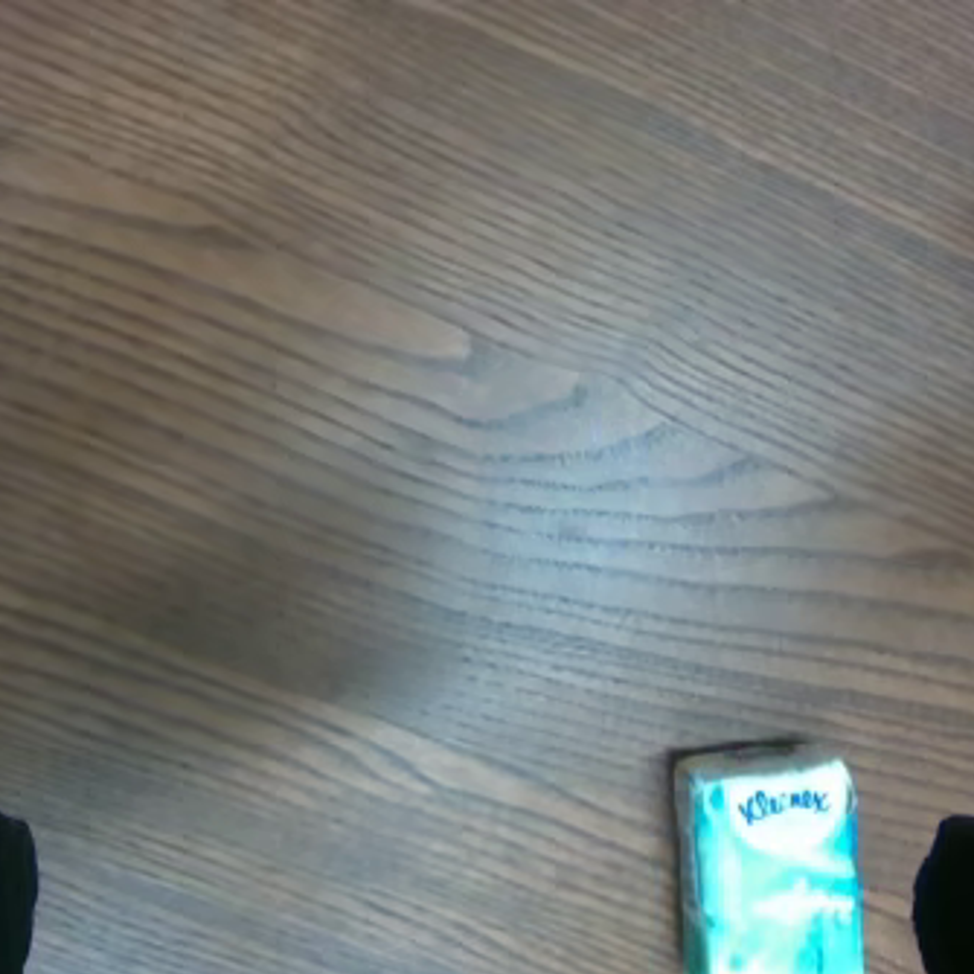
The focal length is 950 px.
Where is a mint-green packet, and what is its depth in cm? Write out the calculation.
Position in the image: (763, 798)
Edges: (683, 882), (854, 873)
Size in pixels = √((854 - 683)² + (882 - 873)²) = 171 px
Physical size ≈ 5.1 cm
Depth = focal length · physical size / size in pixels = 950 · 5.1 / 171 = 28.3 cm
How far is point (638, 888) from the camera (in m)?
0.310
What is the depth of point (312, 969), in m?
0.297
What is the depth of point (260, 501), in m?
0.286
